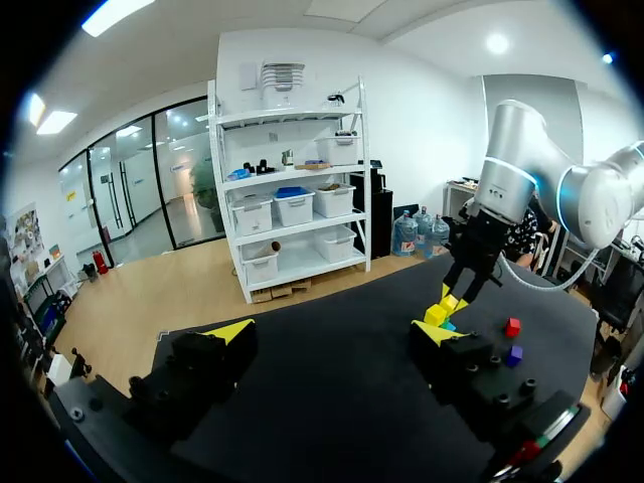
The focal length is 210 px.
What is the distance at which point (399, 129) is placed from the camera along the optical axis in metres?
1.999

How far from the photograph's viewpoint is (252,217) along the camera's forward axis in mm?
1400

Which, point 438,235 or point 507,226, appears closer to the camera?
point 507,226

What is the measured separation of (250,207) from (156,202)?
7.239ft

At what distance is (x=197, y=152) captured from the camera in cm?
222.0

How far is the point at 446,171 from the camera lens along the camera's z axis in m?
2.406

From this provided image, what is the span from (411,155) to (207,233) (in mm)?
2905

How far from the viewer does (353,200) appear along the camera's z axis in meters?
1.968

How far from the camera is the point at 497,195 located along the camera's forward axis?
0.760ft

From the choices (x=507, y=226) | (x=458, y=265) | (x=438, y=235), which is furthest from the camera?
(x=438, y=235)

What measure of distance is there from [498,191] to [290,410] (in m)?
0.467

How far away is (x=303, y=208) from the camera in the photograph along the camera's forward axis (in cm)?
152.4

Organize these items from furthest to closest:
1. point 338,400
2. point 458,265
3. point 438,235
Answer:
point 438,235, point 458,265, point 338,400

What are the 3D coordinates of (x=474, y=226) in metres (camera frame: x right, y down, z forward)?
(0.229, -0.031, 0.284)

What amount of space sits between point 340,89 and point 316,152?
2.344 ft

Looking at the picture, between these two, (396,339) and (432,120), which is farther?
(432,120)

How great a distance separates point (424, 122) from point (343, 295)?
2.447 meters

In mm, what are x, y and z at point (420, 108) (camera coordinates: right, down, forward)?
(1047, -1632, 1965)

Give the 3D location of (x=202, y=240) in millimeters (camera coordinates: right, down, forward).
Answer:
(-1910, -73, 2729)

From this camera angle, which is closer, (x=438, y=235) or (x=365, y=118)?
(x=365, y=118)

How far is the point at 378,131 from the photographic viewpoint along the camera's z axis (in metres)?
1.939

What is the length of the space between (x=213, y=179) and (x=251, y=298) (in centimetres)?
182.1

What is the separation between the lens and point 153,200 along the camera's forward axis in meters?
2.220
